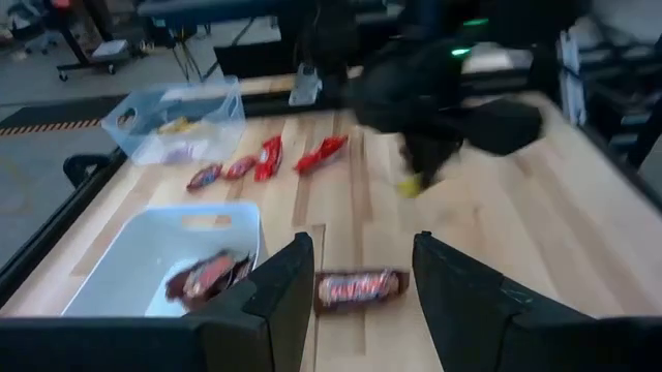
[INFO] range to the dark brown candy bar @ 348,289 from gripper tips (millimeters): 211
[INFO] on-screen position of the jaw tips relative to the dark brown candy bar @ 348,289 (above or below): above
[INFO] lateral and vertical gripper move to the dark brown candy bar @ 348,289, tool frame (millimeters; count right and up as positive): 2, -136
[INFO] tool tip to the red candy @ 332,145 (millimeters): 395
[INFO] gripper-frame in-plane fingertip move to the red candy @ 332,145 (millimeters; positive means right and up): -14, -53
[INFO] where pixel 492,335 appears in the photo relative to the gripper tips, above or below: below
